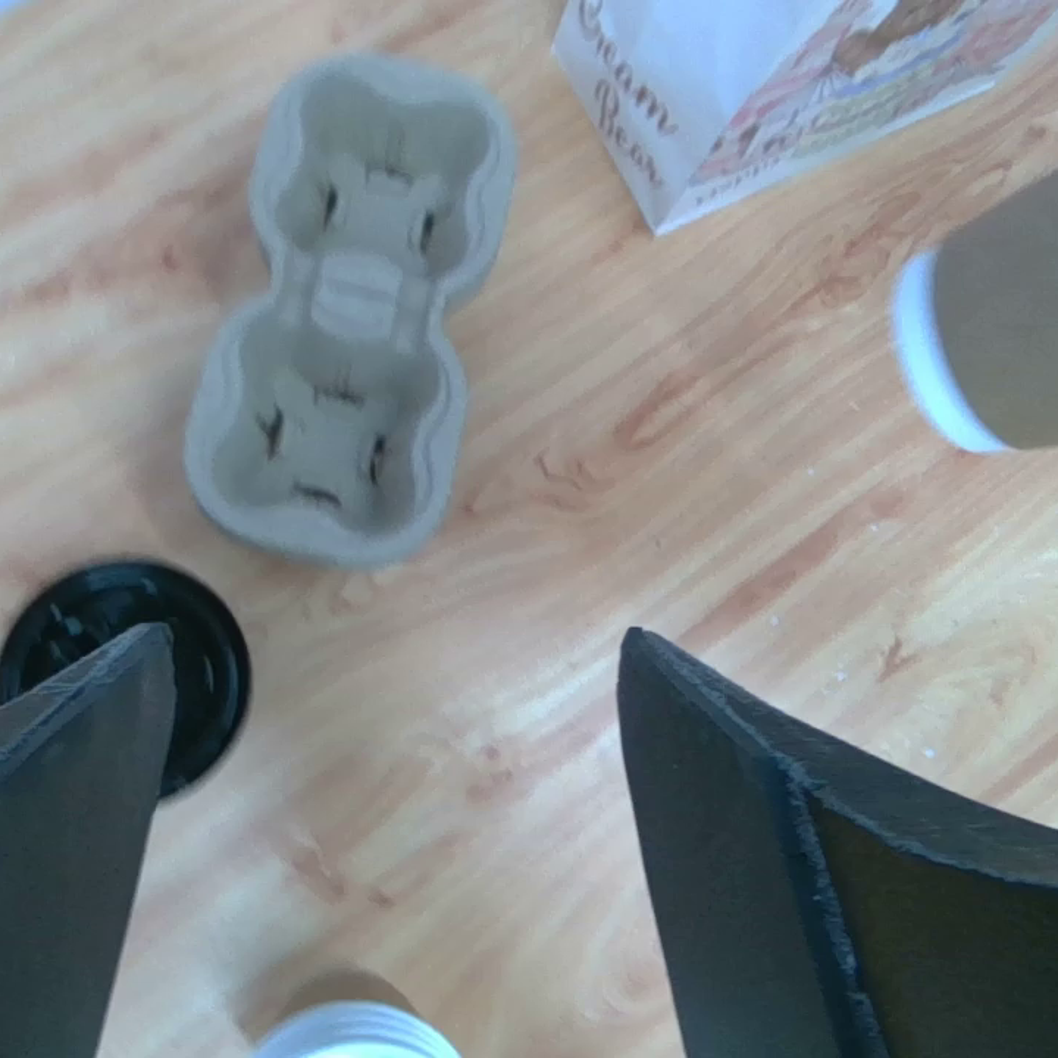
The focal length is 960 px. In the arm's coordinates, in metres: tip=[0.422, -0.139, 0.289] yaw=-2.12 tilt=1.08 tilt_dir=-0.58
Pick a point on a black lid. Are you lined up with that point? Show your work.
Black lid: at (113, 597)
Spot straight below the gripper: (356, 706)
Error right in the image ≈ -0.091 m
Error up in the image ≈ 0.036 m
Image right, in the arm's axes = (cos(yaw), sin(yaw)) = (cos(-2.12), sin(-2.12)) = (-0.522, -0.853)
Image up, in the arm's axes = (-sin(yaw), cos(yaw)) = (0.853, -0.522)
Move = error right × image right + error up × image up = -0.091 × (-0.522, -0.853) + 0.036 × (0.853, -0.522) = (0.078, 0.059) m
Goal = tip + move = (0.422, -0.139) + (0.078, 0.059) = (0.500, -0.080) m
Distance to move = √(0.078² + 0.059²) = 0.098 m
Lined up (within 0.02 m)? 0.098 ≥ 0.02, so no
